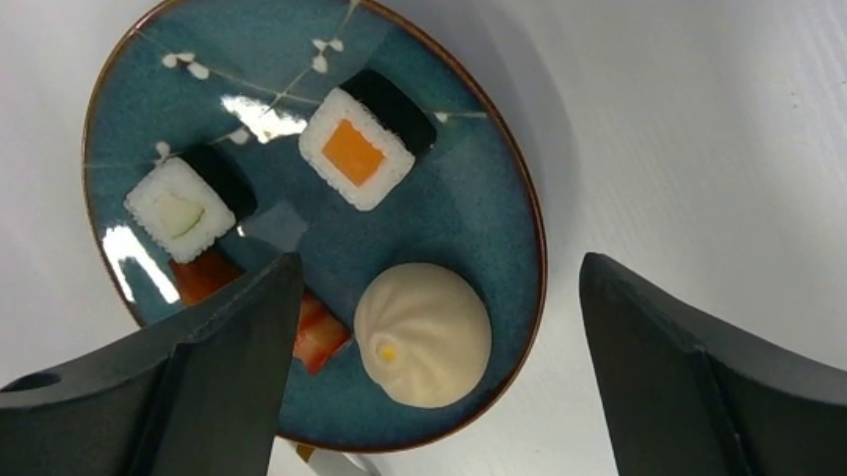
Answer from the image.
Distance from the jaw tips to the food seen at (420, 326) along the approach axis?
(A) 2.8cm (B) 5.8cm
A

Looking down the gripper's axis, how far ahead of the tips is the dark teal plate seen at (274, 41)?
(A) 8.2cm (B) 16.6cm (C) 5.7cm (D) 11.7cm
D

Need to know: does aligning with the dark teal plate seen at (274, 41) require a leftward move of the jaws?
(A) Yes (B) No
A

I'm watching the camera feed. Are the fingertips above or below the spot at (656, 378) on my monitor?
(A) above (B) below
A

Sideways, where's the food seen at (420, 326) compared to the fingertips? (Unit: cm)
Left 0.8cm.

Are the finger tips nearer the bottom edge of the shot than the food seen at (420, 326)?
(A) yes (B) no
B

